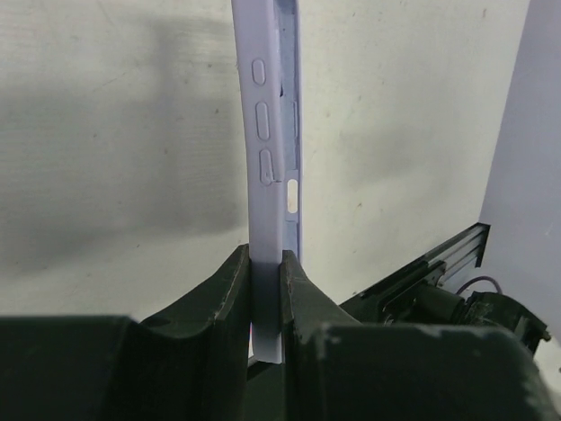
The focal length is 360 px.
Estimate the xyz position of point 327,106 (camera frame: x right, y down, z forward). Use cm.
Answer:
(3.7, -8.1, 27.6)

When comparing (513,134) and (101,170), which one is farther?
(513,134)

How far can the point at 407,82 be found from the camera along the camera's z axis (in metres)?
0.353

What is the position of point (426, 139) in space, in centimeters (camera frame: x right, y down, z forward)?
(17.2, -8.3, 41.6)

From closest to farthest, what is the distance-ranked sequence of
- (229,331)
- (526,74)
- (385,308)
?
(229,331) < (385,308) < (526,74)

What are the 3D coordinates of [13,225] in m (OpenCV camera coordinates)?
(-0.116, 0.006, 0.151)

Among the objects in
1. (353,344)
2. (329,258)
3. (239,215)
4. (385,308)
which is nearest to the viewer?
(353,344)

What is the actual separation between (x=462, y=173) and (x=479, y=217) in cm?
17.0

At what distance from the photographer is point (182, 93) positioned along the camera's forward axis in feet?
0.627

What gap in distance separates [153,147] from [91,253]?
6.2 cm

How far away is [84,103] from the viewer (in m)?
0.159

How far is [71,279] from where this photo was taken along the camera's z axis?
0.569ft

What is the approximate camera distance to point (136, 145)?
0.592 ft

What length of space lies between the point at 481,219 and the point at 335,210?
52.0cm

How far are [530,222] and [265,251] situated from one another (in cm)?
70.0

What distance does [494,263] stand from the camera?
710 millimetres

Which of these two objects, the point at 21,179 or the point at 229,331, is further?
the point at 21,179

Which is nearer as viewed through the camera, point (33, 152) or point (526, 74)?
point (33, 152)

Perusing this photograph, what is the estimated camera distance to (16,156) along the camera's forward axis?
14.6 centimetres

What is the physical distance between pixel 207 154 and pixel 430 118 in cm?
30.1

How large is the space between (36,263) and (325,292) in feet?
0.810

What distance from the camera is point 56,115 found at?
0.500ft

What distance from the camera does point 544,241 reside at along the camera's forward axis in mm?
641
